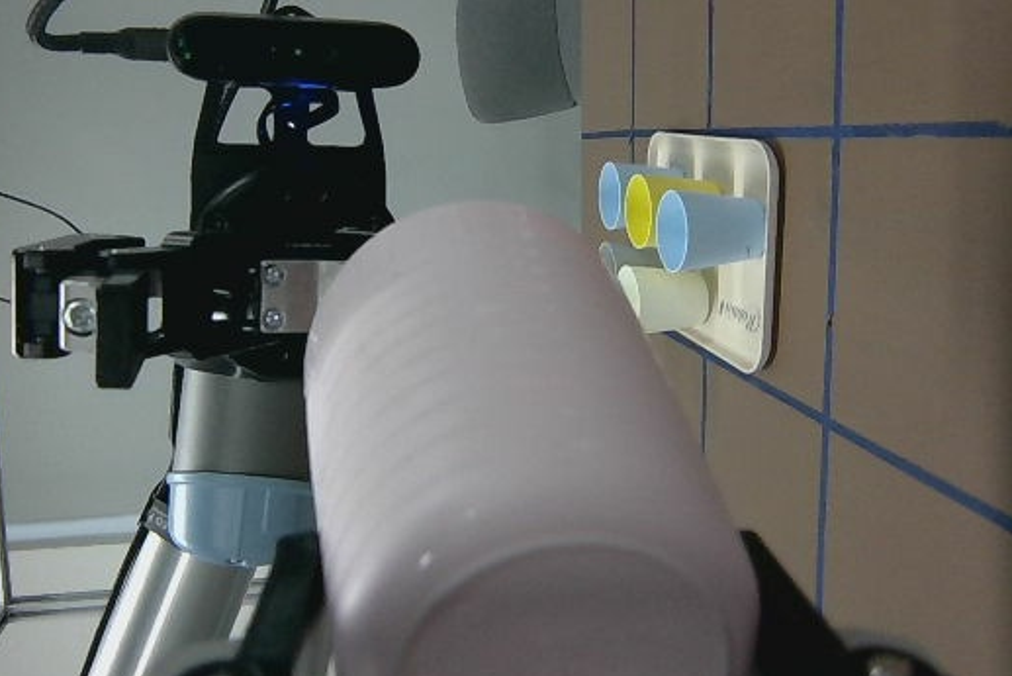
Measured from the camera, the cup @ (707, 230) is 32.4 in away.
The estimated length of the cup @ (707, 230) is 3.8 in.
The width across the cup @ (707, 230) works out to 2.6 in.
